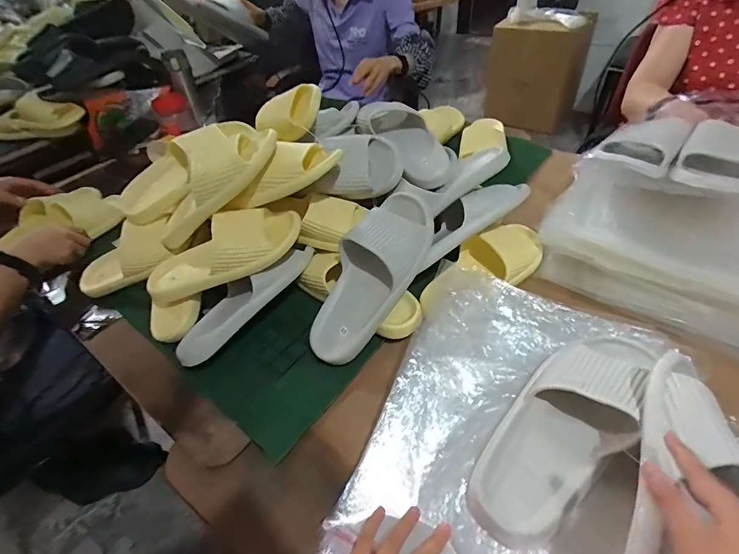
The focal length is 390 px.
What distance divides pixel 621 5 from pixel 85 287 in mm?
2405

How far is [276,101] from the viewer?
26.94 inches

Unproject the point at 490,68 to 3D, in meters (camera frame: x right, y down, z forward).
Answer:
(0.602, -1.040, 1.956)

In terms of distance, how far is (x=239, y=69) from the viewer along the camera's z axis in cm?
120.5

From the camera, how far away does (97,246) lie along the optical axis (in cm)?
81.8

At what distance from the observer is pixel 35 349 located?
0.730m

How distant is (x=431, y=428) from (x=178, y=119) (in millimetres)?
1058

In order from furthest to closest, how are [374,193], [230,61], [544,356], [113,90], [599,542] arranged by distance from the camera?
1. [230,61]
2. [113,90]
3. [374,193]
4. [544,356]
5. [599,542]

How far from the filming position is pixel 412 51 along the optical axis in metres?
1.071

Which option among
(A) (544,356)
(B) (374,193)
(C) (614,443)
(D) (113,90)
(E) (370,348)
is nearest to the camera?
(C) (614,443)

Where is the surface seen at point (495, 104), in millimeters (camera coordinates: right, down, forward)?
(669, -912, 2079)

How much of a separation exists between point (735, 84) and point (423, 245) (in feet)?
2.412

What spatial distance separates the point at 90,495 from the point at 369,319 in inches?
42.31

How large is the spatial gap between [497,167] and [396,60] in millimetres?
608

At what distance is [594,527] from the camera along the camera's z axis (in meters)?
0.370

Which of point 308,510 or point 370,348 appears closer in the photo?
point 308,510

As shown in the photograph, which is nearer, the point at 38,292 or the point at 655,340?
the point at 655,340

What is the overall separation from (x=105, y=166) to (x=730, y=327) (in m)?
1.283

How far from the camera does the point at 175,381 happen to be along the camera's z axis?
21.90 inches

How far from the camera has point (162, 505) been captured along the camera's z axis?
1036 millimetres

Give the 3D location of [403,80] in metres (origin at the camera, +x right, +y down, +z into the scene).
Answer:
(0.098, -0.570, 1.143)

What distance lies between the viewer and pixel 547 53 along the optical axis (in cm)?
184.9

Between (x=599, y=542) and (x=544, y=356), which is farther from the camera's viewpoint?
(x=544, y=356)
